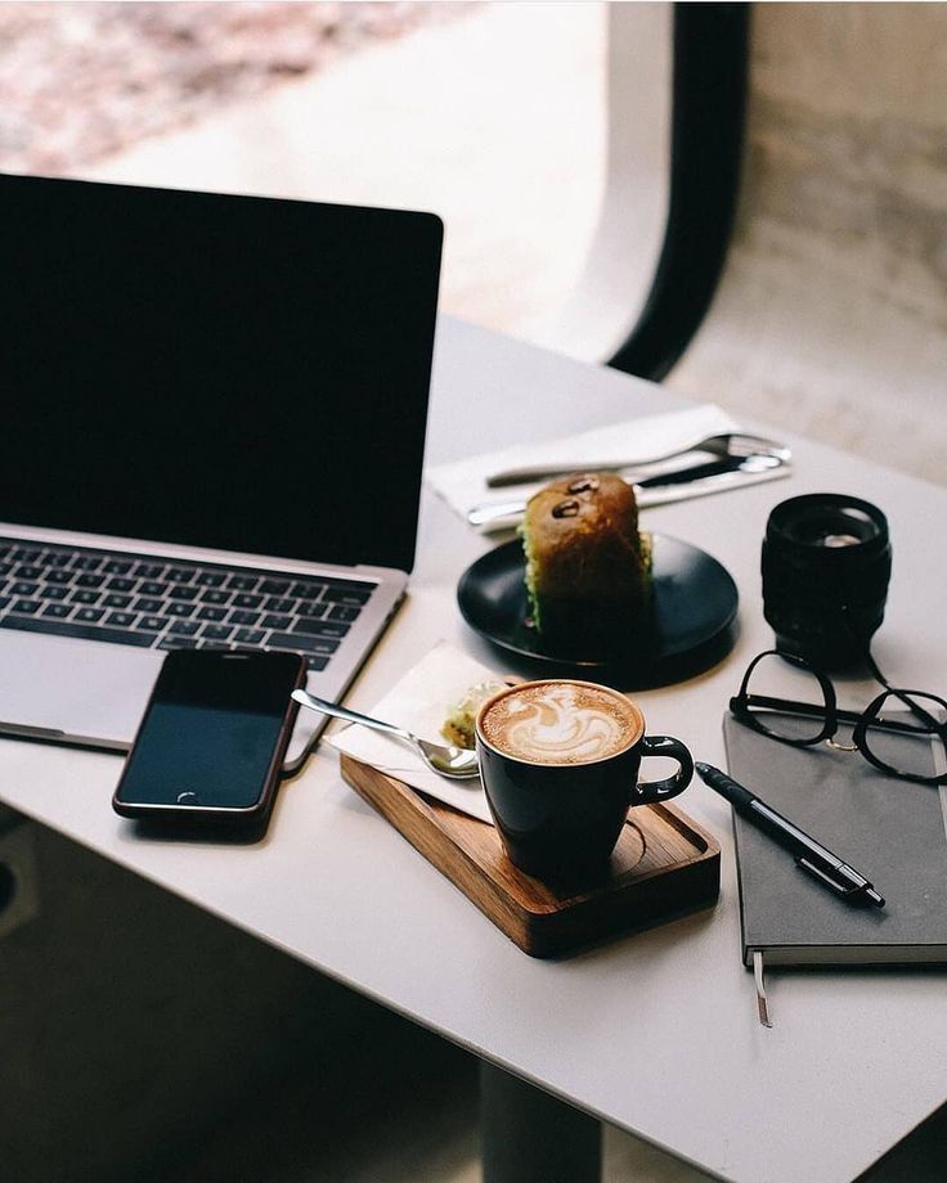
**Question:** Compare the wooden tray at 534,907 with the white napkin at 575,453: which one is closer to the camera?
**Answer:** the wooden tray

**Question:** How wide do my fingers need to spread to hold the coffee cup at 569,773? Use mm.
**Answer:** around 90 mm

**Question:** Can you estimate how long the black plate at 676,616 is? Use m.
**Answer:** around 0.148 m

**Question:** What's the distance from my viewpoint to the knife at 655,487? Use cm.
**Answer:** around 134.6 cm

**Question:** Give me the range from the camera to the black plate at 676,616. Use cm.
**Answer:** around 120.7 cm

